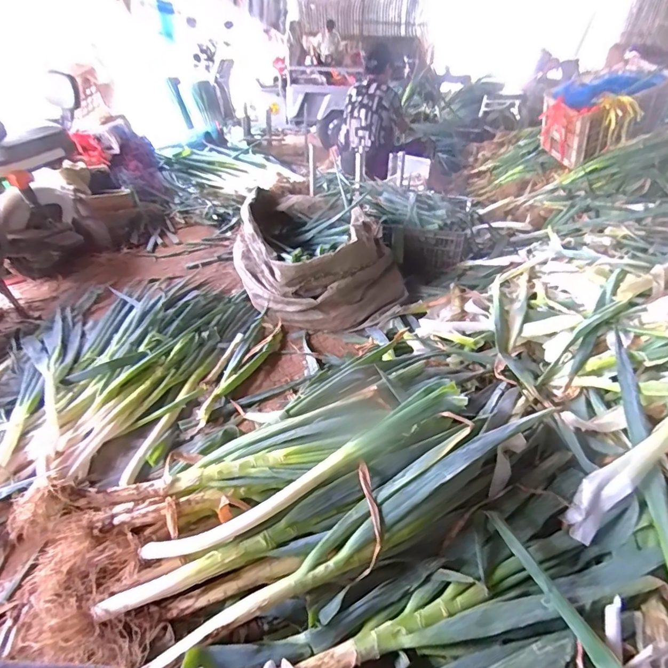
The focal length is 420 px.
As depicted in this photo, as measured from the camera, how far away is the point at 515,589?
30.03 inches

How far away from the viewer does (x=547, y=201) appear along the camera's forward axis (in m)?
2.307

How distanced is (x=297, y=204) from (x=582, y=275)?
3.517ft

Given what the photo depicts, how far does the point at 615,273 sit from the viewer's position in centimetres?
127.4

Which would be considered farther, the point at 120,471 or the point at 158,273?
the point at 158,273

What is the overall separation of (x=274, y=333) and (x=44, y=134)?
1203 mm

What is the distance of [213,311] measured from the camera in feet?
5.197

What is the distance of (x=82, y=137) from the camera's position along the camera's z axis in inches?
85.50

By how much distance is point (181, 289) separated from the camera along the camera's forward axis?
66.97 inches

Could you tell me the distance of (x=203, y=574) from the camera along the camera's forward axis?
732 millimetres

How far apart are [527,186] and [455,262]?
3.737ft

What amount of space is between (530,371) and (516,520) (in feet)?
1.578

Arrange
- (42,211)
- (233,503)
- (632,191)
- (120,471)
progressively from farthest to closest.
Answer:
(632,191), (42,211), (120,471), (233,503)

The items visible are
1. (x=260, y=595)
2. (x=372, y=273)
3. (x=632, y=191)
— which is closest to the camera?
(x=260, y=595)

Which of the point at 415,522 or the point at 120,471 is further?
the point at 120,471

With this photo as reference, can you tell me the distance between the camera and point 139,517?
30.65 inches

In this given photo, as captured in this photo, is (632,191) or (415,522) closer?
(415,522)

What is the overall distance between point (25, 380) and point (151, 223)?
137.7 cm

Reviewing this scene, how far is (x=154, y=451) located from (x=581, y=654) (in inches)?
36.68

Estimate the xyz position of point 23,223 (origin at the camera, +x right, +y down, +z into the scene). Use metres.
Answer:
(-1.192, -0.423, 1.626)

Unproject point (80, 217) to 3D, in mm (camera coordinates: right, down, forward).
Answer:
(-1202, -552, 2004)

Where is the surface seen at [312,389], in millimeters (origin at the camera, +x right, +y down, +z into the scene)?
(-52, 136, 1044)

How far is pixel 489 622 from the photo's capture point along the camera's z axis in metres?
0.695
